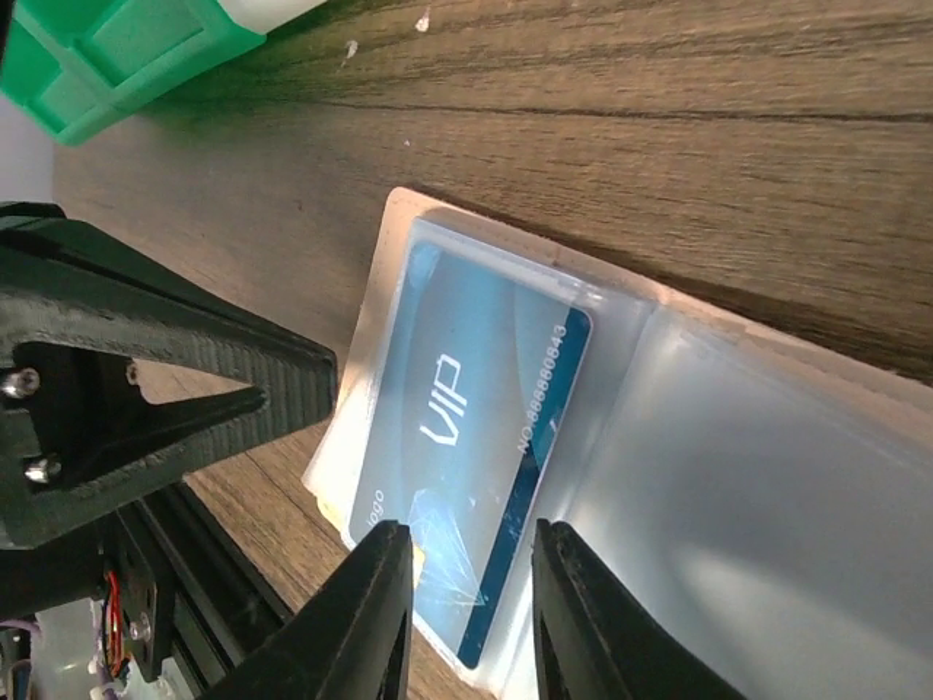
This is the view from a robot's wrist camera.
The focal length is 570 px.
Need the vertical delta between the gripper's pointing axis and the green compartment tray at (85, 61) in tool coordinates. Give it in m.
0.080 m up
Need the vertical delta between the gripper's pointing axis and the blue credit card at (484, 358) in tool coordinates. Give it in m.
0.019 m up
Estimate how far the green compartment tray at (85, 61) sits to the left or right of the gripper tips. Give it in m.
0.150 m left
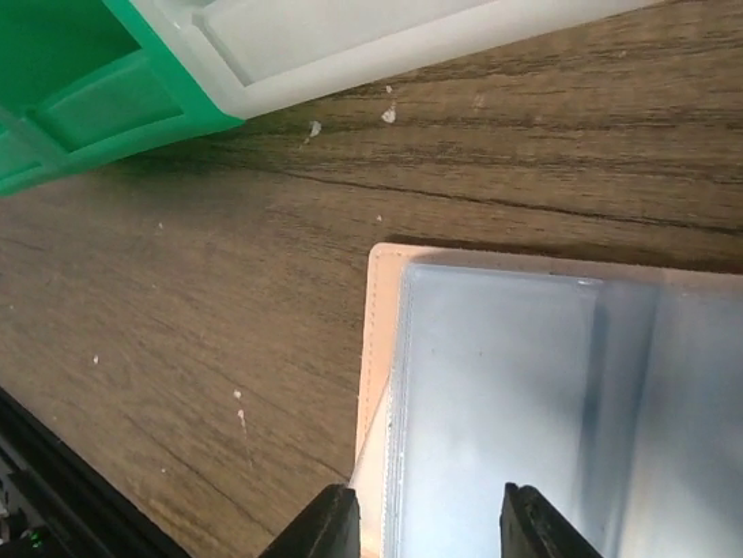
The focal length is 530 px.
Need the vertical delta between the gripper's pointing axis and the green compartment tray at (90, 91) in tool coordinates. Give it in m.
0.068 m up
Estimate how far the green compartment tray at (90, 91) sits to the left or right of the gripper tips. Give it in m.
0.117 m left
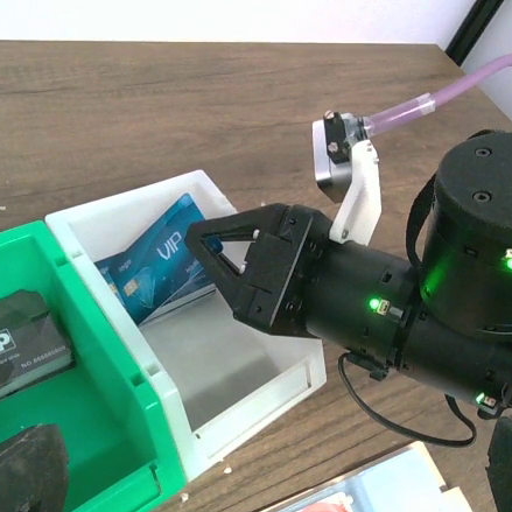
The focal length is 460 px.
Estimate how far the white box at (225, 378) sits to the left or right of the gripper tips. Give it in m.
0.038 m left
